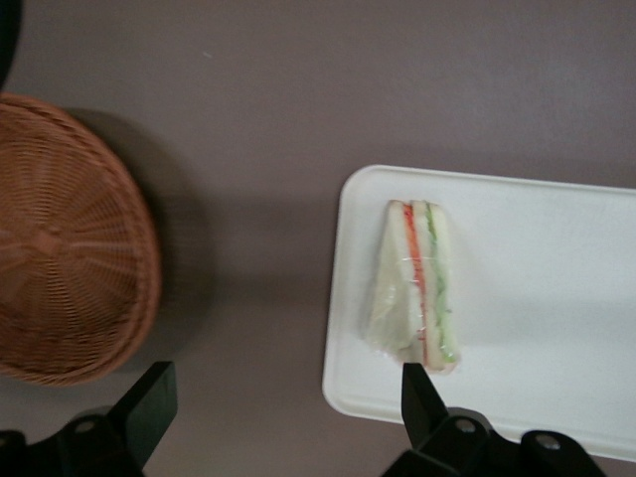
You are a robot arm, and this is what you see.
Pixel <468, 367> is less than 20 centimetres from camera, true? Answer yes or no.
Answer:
no
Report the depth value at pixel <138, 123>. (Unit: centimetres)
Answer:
37.5 centimetres
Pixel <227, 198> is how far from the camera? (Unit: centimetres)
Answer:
38.2 centimetres
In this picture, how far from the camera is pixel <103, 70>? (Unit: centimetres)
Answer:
36.7 centimetres
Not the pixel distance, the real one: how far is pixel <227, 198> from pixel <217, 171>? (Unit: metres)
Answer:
0.028 metres
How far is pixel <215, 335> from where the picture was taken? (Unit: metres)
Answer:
0.422 metres
